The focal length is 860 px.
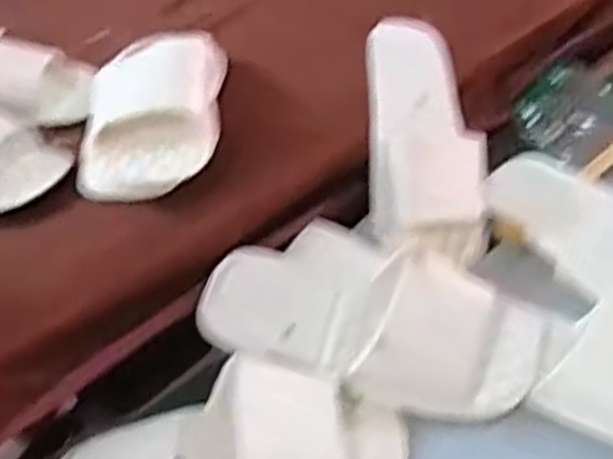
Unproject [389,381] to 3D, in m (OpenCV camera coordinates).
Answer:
(0.056, 0.103, 0.583)

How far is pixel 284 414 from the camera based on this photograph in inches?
21.45

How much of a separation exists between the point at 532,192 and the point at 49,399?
0.418 metres

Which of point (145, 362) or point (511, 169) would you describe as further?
point (511, 169)

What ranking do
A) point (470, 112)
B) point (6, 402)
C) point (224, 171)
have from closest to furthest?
1. point (6, 402)
2. point (224, 171)
3. point (470, 112)

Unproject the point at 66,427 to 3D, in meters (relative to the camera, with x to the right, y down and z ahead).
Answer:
(-0.164, 0.136, 0.601)

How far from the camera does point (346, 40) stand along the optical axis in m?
0.874

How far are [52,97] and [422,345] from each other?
38.2cm

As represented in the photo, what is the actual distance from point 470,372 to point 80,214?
30.1 centimetres

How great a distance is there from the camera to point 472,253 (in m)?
0.721

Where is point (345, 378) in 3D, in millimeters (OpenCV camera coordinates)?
(27, 102, 584)

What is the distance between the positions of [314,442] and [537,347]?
184mm

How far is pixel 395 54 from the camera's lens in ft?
2.409

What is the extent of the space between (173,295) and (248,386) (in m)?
0.097

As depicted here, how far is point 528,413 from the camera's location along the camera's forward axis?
1.913 ft

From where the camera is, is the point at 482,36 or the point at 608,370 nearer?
the point at 608,370

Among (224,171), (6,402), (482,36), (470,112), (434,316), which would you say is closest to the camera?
(6,402)

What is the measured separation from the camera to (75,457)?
0.560 metres

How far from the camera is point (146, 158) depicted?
62.9cm

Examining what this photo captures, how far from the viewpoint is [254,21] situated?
893mm

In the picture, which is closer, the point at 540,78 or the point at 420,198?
the point at 420,198

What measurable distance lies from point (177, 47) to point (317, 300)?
8.97 inches

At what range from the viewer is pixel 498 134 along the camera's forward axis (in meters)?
0.827
